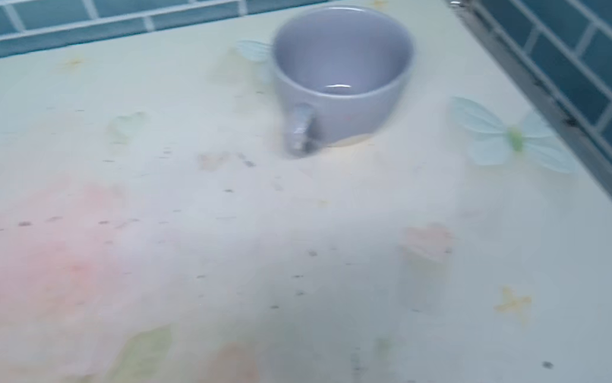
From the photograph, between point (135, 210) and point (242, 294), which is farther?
point (135, 210)

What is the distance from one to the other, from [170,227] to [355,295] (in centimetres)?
15.4

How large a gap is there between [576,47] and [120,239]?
47.6cm

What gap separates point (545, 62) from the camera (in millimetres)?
483

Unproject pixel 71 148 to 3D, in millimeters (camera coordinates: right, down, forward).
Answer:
(-231, -39, 373)

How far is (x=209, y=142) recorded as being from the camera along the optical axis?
379 millimetres

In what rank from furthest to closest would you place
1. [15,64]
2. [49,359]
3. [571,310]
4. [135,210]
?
[15,64]
[135,210]
[571,310]
[49,359]

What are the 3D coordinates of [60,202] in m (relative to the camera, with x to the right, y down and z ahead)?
(-0.218, 0.010, 0.336)

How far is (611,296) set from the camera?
0.988ft

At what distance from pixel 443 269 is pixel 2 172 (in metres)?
0.399

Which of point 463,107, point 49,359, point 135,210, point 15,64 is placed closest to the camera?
point 49,359

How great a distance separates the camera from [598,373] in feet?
0.892

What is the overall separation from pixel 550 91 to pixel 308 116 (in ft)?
1.092

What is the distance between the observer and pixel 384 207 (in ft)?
1.115

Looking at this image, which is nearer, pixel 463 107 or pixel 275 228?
pixel 275 228

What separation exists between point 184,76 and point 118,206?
168 millimetres

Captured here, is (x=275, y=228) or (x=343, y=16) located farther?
(x=343, y=16)

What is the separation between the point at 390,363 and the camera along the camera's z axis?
0.271 metres

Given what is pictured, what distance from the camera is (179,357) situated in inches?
10.51

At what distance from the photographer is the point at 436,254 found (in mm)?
316

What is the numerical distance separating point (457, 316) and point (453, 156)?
0.455 ft

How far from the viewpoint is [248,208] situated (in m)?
0.336

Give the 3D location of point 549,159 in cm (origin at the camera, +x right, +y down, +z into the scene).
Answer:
(20.8, -2.7, 37.1)
